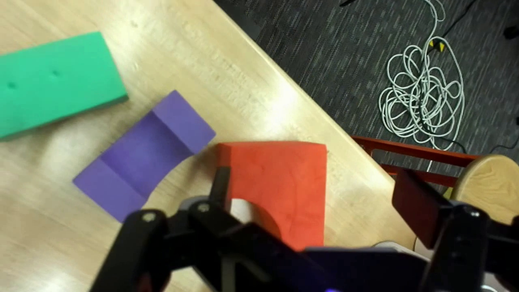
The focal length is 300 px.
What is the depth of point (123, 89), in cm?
16.6
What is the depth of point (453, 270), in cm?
7.7
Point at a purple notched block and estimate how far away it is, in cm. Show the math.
Location: (146, 150)
Edges: (96, 203), (196, 112)
Apparent size = √((196 − 96)² + (203 − 112)²) = 135 px
True size ≈ 7.5 cm
Distance from the camera = focal length × true size ÷ apparent size = 300 × 7.5 ÷ 135 = 16.7 cm
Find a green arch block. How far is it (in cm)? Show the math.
Location: (56, 81)
Edges: (40, 45), (64, 117)
Apparent size = √((64 − 40)² + (117 − 45)²) = 76 px
True size ≈ 3.8 cm
Distance from the camera = focal length × true size ÷ apparent size = 300 × 3.8 ÷ 76 = 15.0 cm
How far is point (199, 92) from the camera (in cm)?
21.7
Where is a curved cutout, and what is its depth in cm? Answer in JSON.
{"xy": [280, 179], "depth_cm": 20.1}
